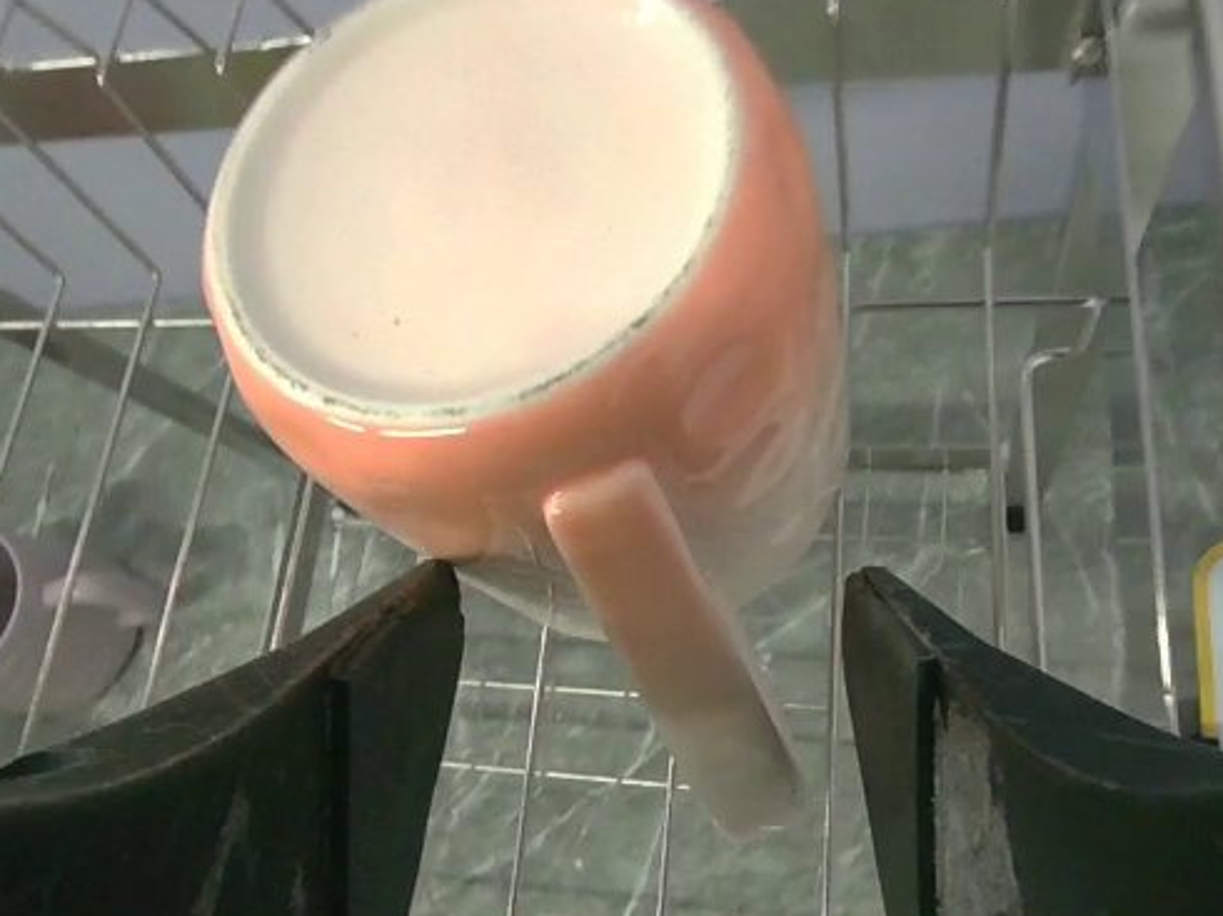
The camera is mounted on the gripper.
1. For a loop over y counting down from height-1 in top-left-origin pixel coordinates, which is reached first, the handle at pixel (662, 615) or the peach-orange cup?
the handle
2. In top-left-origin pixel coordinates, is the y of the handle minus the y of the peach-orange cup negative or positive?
positive
